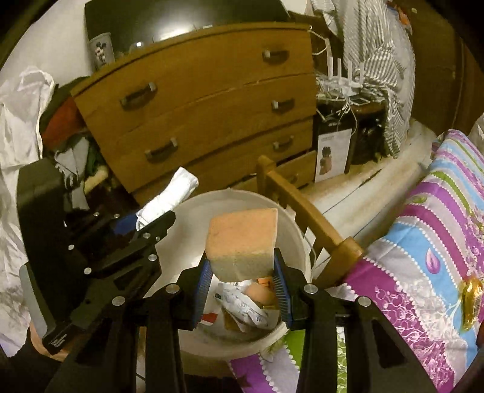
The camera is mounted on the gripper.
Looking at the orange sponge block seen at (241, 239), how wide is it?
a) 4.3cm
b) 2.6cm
a)
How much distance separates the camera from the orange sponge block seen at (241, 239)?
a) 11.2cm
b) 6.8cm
a)
